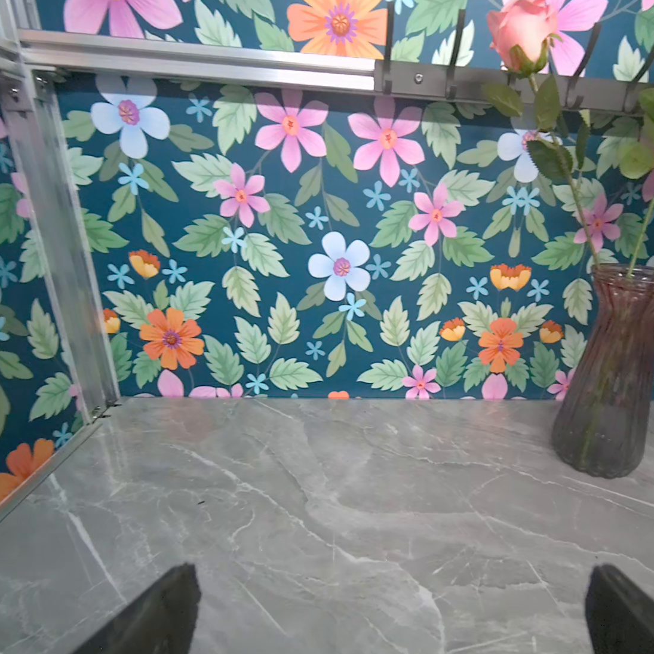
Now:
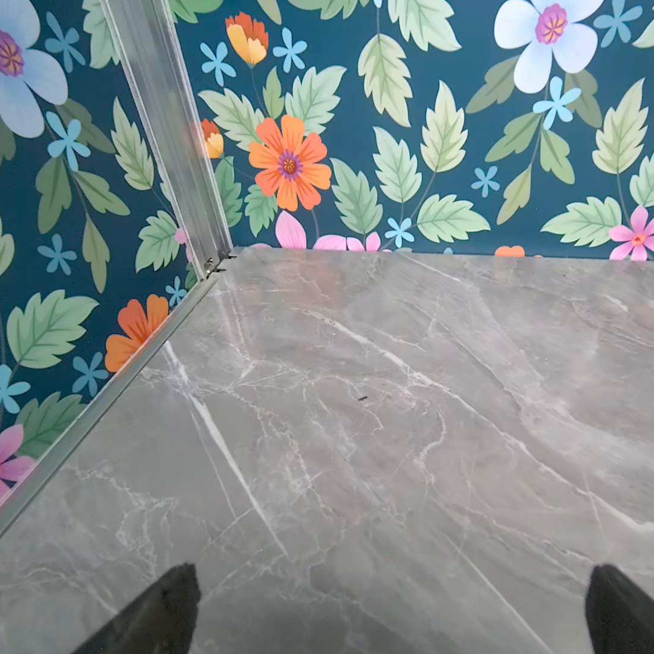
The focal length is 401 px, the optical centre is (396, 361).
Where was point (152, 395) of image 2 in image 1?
[34, 514]
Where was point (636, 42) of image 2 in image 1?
[391, 278]
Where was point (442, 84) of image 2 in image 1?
[279, 294]
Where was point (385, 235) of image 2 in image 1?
[246, 385]
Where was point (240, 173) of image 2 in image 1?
[131, 343]
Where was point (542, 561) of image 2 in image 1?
[292, 585]
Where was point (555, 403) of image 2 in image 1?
[330, 495]
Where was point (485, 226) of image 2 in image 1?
[319, 378]
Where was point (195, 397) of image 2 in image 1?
[70, 512]
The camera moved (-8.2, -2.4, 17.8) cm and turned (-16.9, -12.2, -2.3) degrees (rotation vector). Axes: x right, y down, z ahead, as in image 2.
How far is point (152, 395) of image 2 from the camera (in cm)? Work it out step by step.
Same point in image 1: (34, 514)
Lens distortion: small, but non-square pixels can throw off triangulation
Depth ≈ 27.6 cm
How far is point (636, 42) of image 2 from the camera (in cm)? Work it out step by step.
Same point in image 1: (391, 278)
Lens distortion: small, but non-square pixels can throw off triangulation
Depth ≈ 33.6 cm
